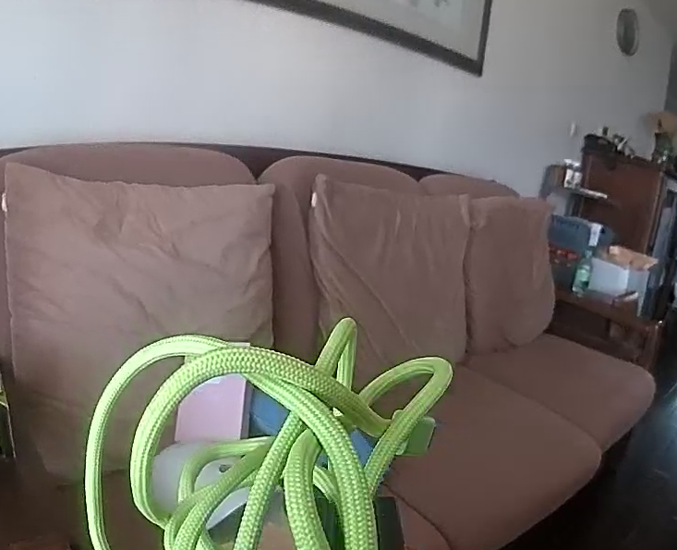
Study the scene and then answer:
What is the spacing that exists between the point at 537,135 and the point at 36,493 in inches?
96.13

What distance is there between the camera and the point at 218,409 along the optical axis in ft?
2.967

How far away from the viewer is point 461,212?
1.622 m

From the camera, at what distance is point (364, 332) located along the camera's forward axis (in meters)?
1.336

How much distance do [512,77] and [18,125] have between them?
185.7 centimetres

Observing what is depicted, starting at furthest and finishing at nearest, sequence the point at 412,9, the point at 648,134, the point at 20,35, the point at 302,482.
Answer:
the point at 648,134
the point at 412,9
the point at 20,35
the point at 302,482

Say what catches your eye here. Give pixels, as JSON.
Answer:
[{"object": "tangled green braided cable", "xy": [260, 450]}]

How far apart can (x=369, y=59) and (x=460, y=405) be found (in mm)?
1032

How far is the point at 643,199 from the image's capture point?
265.7 centimetres

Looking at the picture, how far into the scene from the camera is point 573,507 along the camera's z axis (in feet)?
5.538

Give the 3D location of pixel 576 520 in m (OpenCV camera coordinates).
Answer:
(0.785, 0.778, 1.619)

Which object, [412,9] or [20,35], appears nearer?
[20,35]

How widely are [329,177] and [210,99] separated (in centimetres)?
34.9

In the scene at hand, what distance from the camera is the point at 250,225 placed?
1155mm

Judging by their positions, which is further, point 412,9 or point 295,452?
point 412,9

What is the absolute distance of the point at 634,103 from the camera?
3292 mm

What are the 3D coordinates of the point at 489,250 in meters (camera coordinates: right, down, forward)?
(0.459, -0.084, 1.700)

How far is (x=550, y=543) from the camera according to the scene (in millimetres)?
1493
